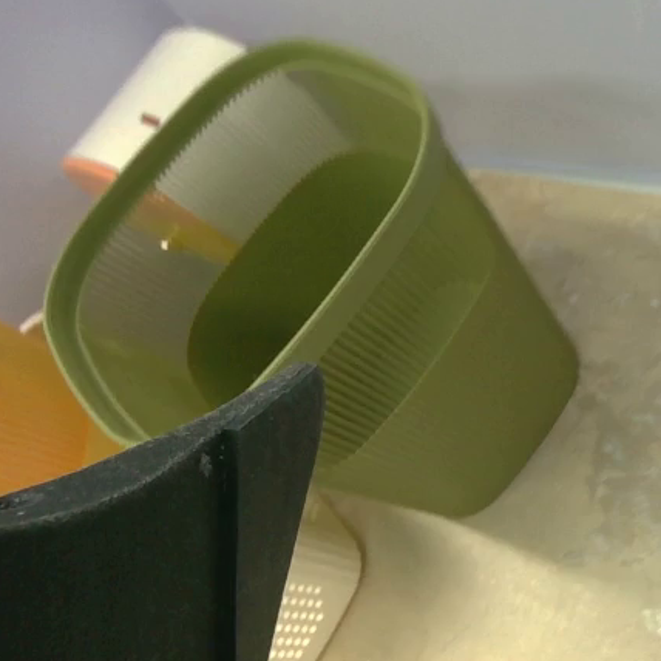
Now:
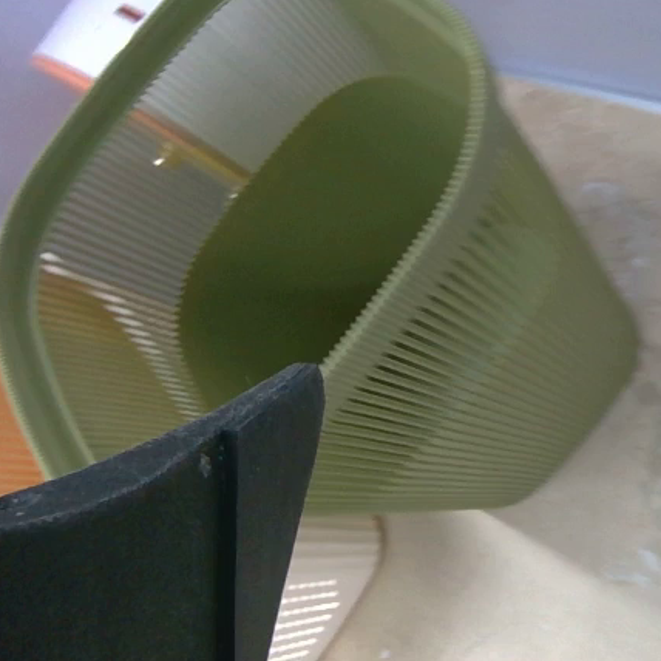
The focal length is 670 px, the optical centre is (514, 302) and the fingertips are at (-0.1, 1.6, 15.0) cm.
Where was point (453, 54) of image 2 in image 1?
[412, 117]
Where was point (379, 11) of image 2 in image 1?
[355, 96]
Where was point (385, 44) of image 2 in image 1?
[358, 126]
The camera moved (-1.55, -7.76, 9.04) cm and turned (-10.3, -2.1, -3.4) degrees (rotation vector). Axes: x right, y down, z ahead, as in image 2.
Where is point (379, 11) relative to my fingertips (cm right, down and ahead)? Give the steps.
Match in image 1: (355, 96)
Lens distortion: small
Corrected for the turn = (355, 96) rotated by (10.3, 2.1, 3.4) degrees = (387, -52)
Shift in y = -52 − 11 = -63 px
Pixels from centre = -52 − 302 = -354 px
Depth = (focal length × move down − pixels from centre × move ahead) ÷ shift = (670 × (-7.76) − (-354) × 9.04) ÷ (-63) = (-5199.2 − (-3200.16)) ÷ (-63) = -1999.04 ÷ (-63) = 31.7 cm
Right of the camera = (x − centre x) × depth ÷ focal length = (379 − 514) × 31.7 ÷ 670 = -6.4 cm
Down from the camera = (y − centre y) × depth ÷ focal length = (11 − 302) × 31.7 ÷ 670 = -13.8 cm
Offset = (right, down, depth) − fingertips = (-6.4, -13.8, 31.7) − (-0.1, 1.6, 15.0) = (-6.3, -15.4, 16.7) cm
Is that point where the fingertips would close? no
